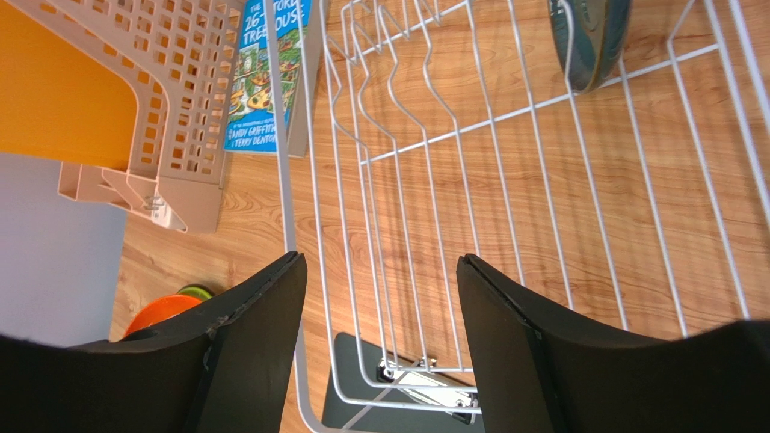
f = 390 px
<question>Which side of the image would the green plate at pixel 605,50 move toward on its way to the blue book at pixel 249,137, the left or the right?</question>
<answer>Left</answer>
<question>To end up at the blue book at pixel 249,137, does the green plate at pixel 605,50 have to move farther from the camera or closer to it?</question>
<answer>Farther</answer>
